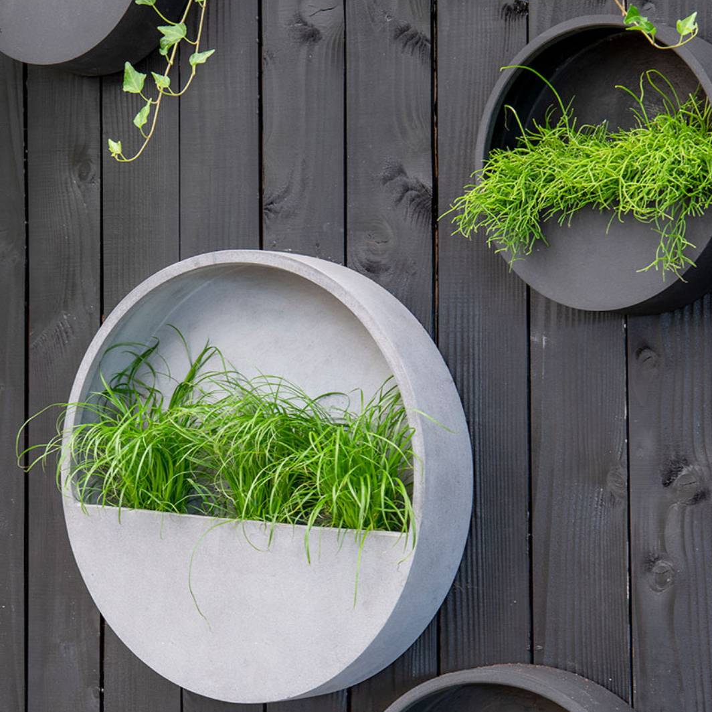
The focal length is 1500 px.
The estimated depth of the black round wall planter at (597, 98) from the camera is 5.4 feet.
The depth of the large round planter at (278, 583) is 5.4 feet.
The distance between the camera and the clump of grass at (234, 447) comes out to 5.4 feet.
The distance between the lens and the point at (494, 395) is 5.7 feet.
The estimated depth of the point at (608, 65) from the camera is 5.3 feet.
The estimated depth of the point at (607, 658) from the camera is 5.5 feet.
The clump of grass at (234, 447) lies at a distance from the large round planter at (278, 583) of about 0.5 feet.
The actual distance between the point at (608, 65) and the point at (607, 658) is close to 2.2 feet.
